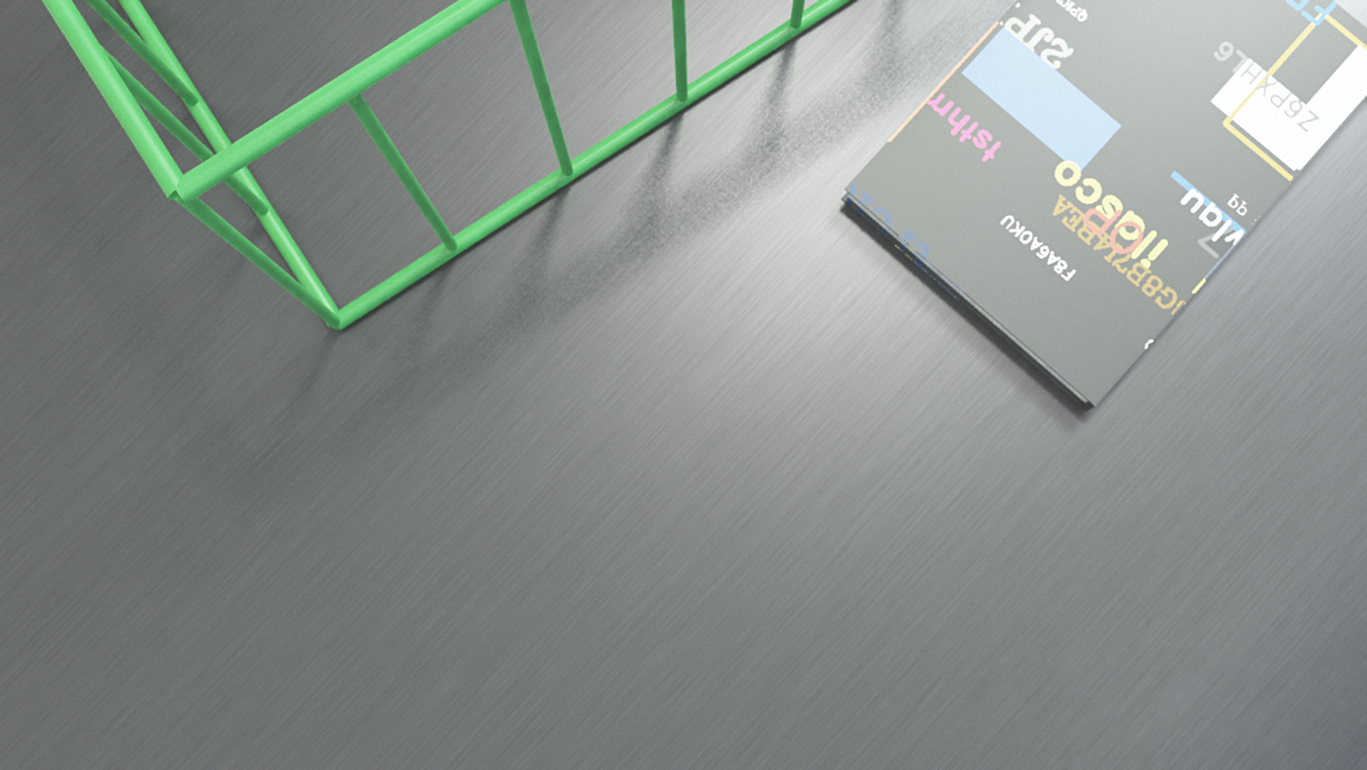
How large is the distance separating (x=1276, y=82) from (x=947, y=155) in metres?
0.12

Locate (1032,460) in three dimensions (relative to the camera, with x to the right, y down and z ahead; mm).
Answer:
(128, 28, 615)

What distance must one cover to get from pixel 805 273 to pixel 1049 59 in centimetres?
11.9

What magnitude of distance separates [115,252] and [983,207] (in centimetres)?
32.3

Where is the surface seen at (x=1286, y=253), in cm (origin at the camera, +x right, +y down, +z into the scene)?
(22.4, -4.9, 62.5)

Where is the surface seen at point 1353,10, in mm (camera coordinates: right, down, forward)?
(254, -142, 638)

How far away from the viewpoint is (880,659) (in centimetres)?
60.6

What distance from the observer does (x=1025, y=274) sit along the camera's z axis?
61.0cm

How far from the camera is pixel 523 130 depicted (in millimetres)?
635

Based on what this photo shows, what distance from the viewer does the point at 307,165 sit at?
63.5 centimetres

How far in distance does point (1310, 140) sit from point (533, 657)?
34.0 centimetres

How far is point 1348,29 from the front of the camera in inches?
24.48

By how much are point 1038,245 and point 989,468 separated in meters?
0.08

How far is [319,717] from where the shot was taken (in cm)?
60.5

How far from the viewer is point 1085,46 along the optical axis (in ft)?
2.04

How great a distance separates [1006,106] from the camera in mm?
619

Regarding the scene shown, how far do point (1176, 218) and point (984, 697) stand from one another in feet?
0.61

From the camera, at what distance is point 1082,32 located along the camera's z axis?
0.62 m
